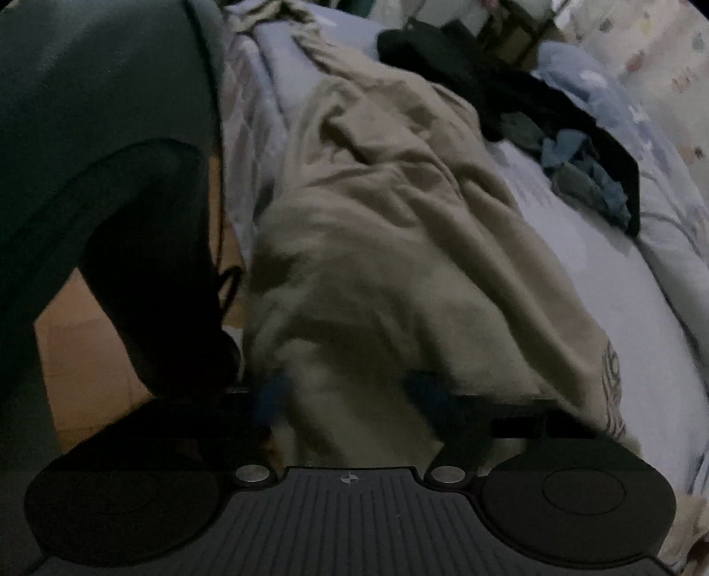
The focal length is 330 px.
Input: What's the camera's distance to the surface at (x=461, y=544)? No need to be exact.
Output: Its depth is about 4 centimeters.
Input: I need to know: is the surface at (x=588, y=184) over 94 centimeters from the camera? Reply YES or NO.
Output: NO
Input: If I'm looking through this camera, how far away is the surface at (x=277, y=137)? No need to be exact.
Output: Looks like 28 centimeters.
Input: Distance of the surface at (x=276, y=492) from the lens? No need to be exact.
Output: Roughly 5 centimeters from the viewpoint.
Input: Give an estimate of the distance between the surface at (x=537, y=207) and the surface at (x=363, y=501). No need to be exact.
Output: Somewhere around 43 centimeters.
Input: From where this photo was taken, how far away is the surface at (x=363, y=501)? No need to be exact.
Output: The camera is 5 centimeters from the surface at (x=363, y=501).
Input: What's the length of the vector from the surface at (x=276, y=492) to the surface at (x=536, y=169)? No need to be exact.
Output: Best guess: 57 centimeters.
